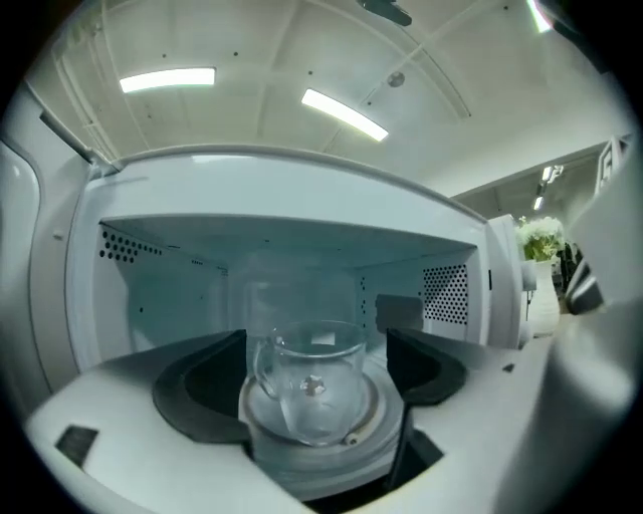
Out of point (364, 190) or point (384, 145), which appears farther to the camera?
point (384, 145)

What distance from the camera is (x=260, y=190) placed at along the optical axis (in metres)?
0.06

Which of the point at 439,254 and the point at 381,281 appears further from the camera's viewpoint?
the point at 381,281

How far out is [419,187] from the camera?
0.282ft

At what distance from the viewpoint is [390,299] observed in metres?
0.25

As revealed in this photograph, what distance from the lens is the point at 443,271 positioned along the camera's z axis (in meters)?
0.16

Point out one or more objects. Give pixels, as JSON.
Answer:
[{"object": "turntable", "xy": [374, 428]}, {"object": "glass cup", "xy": [308, 387]}]

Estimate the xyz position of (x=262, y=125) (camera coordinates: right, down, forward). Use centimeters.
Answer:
(-117.7, -265.7, 238.7)

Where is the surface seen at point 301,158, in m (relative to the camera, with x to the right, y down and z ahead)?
(-0.009, -0.048, 0.065)

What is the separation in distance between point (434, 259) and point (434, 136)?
143.93 inches

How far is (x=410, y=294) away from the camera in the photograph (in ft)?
0.68

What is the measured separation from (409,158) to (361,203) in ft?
12.59

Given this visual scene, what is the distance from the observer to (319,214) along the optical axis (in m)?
0.07

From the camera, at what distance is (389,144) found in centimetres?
278.3

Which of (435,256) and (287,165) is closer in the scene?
(287,165)

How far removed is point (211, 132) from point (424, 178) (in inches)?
175.03

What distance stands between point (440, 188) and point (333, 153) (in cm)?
248.0

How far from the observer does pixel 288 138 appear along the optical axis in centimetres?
278.4
